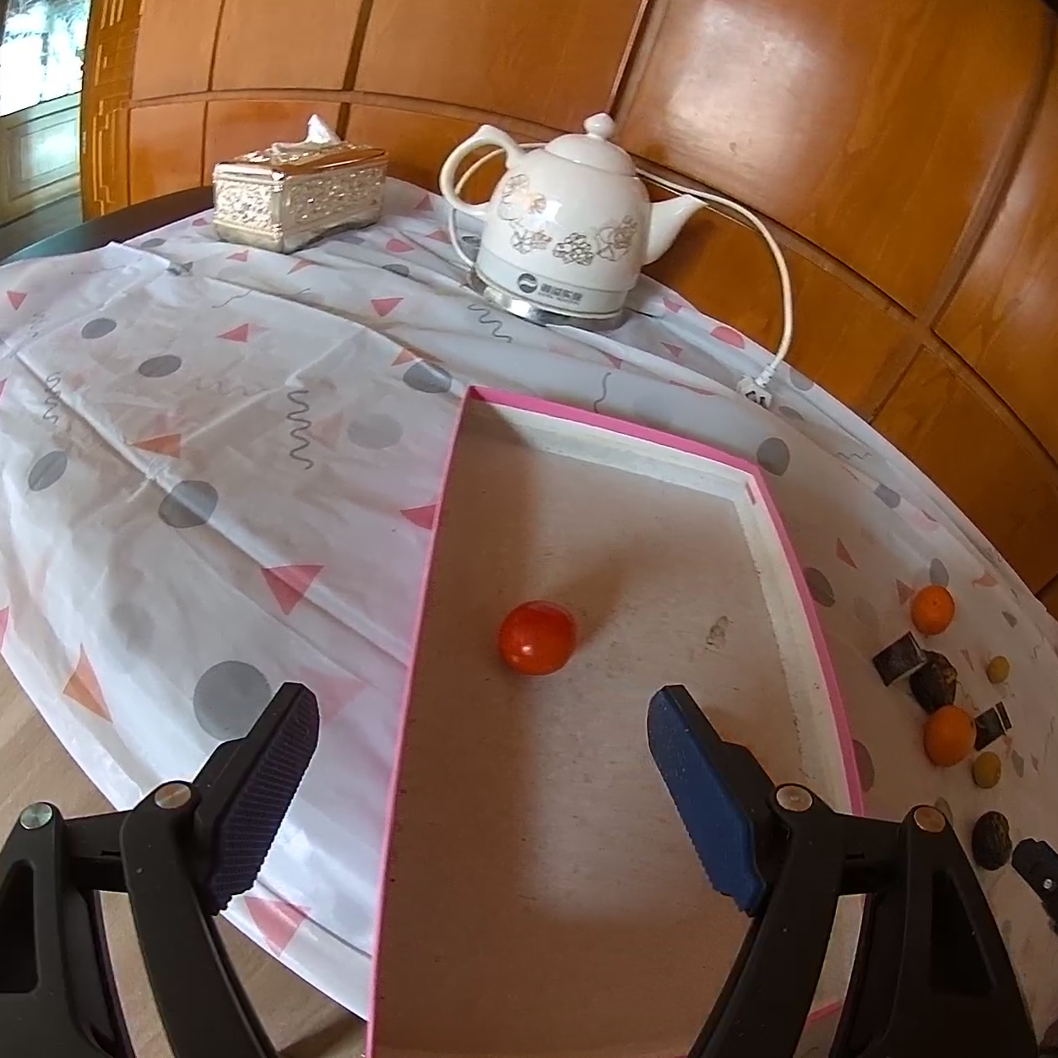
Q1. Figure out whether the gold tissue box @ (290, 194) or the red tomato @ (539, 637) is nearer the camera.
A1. The red tomato

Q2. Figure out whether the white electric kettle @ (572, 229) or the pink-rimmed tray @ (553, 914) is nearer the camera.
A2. The pink-rimmed tray

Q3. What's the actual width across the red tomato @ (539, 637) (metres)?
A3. Around 0.029 metres

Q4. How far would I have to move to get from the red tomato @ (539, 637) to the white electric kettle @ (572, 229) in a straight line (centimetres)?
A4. Around 33.7 centimetres

